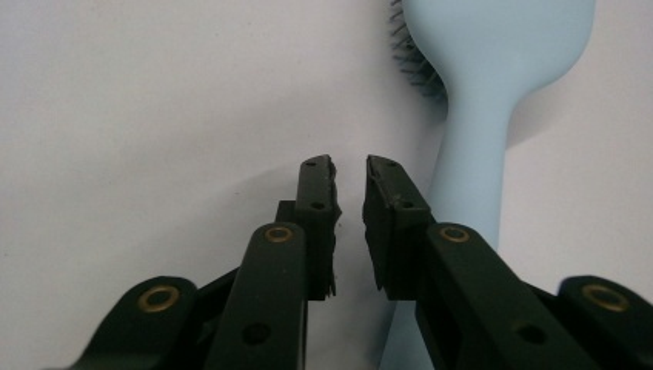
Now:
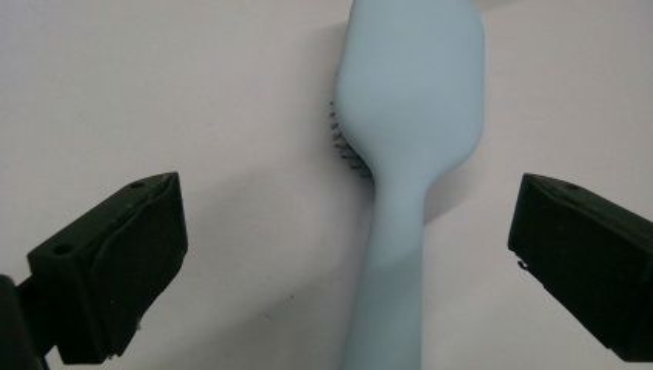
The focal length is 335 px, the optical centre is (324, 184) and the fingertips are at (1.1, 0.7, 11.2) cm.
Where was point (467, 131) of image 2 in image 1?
[570, 40]
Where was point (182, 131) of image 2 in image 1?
[217, 32]
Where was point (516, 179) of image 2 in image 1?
[606, 109]
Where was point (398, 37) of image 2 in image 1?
out of view
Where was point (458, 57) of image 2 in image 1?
out of view
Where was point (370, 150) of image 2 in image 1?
[445, 58]
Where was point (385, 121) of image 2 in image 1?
[469, 20]
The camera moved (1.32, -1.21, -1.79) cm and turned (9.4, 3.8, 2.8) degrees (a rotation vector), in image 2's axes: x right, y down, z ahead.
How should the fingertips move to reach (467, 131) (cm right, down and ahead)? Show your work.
Same point in image 1: (570, 40)
Lens distortion: small
Corrected for the turn = (570, 40) rotated by (-9.4, -3.8, -2.8) degrees = (520, 96)
Parallax in x = 520 - 467 = 53 px
Pixels from centre = 520 - 324 = 196 px
Depth = (focal length · move right - pixels from centre · move ahead) / parallax = (335 · 1.32 - 196 · (-1.79)) / 53 = (442.2 - (-350.84)) / 53 = 793.04 / 53 = 15.0 cm
Right of the camera = (x - centre x) · depth / focal length = (467 - 324) · 15.0 / 335 = 6.4 cm
Down from the camera = (y - centre y) · depth / focal length = (131 - 184) · 15.0 / 335 = -2.4 cm
Offset = (right, down, depth) - fingertips = (6.4, -2.4, 15.0) - (1.1, 0.7, 11.2) = (5.3, -3.1, 3.8) cm
Between the fingers? no
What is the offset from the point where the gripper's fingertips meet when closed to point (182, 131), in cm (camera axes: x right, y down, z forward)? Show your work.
Same point in image 1: (217, 32)
Lens distortion: small
Corrected for the turn = (217, 32) rotated by (-9.4, -3.8, -2.8) degrees = (193, 97)
Parallax in y = 97 - 131 = -34 px
Pixels from centre = 97 - 184 = -87 px
Depth = (focal length · move down - pixels from centre · move ahead) / parallax = (335 · (-1.21) - (-87) · (-1.79)) / (-34) = (-405.35 - 155.73) / (-34) = -561.08 / (-34) = 16.5 cm
Right of the camera = (x - centre x) · depth / focal length = (182 - 324) · 16.5 / 335 = -7.0 cm
Down from the camera = (y - centre y) · depth / focal length = (131 - 184) · 16.5 / 335 = -2.6 cm
Offset = (right, down, depth) - fingertips = (-7.0, -2.6, 16.5) - (1.1, 0.7, 11.2) = (-8.1, -3.3, 5.3) cm
Between the fingers? no
